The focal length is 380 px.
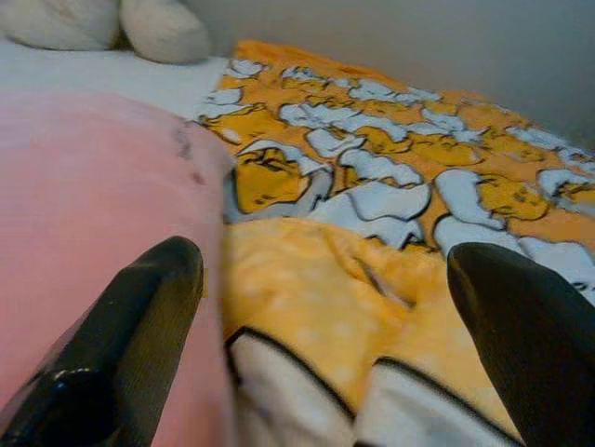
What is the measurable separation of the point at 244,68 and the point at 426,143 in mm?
483

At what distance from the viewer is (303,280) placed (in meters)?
0.248

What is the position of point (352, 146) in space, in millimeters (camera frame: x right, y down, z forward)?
(90, -118, 600)

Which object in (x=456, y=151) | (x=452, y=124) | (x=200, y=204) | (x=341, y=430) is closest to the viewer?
(x=341, y=430)

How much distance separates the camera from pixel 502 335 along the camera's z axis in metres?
0.081

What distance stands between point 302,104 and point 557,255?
1.687 ft

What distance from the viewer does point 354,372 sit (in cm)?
18.8

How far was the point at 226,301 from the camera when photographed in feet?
0.765

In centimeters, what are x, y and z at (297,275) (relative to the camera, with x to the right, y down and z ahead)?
(0.1, 3.6, 25.3)

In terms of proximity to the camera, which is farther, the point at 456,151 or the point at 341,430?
the point at 456,151

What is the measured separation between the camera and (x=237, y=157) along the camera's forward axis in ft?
1.512

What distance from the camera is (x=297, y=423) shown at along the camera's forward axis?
179 millimetres

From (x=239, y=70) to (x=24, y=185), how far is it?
2.639 feet

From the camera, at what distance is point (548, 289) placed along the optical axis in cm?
7.2

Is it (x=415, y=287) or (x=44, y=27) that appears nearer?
(x=415, y=287)

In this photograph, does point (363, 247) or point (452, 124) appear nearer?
point (363, 247)

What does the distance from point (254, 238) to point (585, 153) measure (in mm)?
860

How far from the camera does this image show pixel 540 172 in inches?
25.76

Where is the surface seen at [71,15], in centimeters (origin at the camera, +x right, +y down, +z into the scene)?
(-50.7, -46.4, 85.1)

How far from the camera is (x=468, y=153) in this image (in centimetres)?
67.7

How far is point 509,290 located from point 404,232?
1.085 ft

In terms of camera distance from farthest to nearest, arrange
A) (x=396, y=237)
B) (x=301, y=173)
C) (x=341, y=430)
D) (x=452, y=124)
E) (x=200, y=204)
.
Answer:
1. (x=452, y=124)
2. (x=301, y=173)
3. (x=396, y=237)
4. (x=200, y=204)
5. (x=341, y=430)
